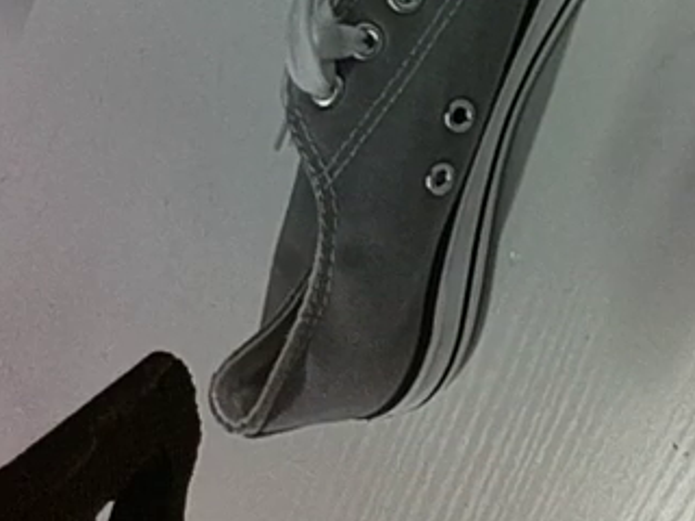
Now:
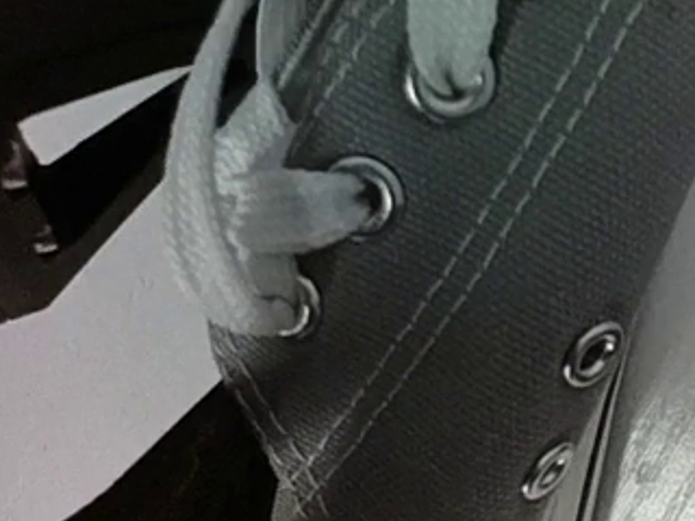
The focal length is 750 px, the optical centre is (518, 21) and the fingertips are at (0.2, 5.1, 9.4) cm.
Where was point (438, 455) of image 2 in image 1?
[386, 162]
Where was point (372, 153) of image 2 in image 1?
[372, 21]
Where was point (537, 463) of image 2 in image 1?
[431, 168]
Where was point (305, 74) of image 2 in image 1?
out of view
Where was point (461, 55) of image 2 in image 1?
out of view
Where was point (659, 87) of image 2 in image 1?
[490, 1]
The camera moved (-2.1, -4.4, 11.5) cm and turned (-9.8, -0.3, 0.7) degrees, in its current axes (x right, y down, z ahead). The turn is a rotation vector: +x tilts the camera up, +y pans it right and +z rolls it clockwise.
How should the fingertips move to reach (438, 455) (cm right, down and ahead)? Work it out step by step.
In image 1: (386, 162)
Lens distortion: too large to triangulate
Depth ≈ 7.9 cm
Right of the camera ≈ -1.0 cm
Down from the camera ≈ 5.2 cm
Offset = (right, down, depth) − fingertips = (-1.0, 5.2, 7.9) − (0.2, 5.1, 9.4) = (-1.2, 0.1, -1.5) cm
Between the fingers? yes
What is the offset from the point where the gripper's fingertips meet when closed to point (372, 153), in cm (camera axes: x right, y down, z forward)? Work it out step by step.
In image 1: (372, 21)
Lens distortion: small
Without the rotation = (372, 21) rotated by (9.8, 0.3, -0.7) degrees = (373, -107)
Disparity in y = -107 − 153 = -260 px
Pixels from centre = -107 − 21 = -128 px
Depth = (focal length × move down − pixels from centre × move ahead) ÷ disparity = (750 × (-4.4) − (-128) × 11.5) ÷ (-260) = (-3300 − (-1472)) ÷ (-260) = -1828 ÷ (-260) = 7.0 cm
Right of the camera = (x − centre x) × depth ÷ focal length = (372 − 518) × 7.0 ÷ 750 = -1.4 cm
Down from the camera = (y − centre y) × depth ÷ focal length = (153 − 21) × 7.0 ÷ 750 = 1.2 cm
Offset = (right, down, depth) − fingertips = (-1.4, 1.2, 7.0) − (0.2, 5.1, 9.4) = (-1.6, -3.9, -2.4) cm
Between the fingers? no
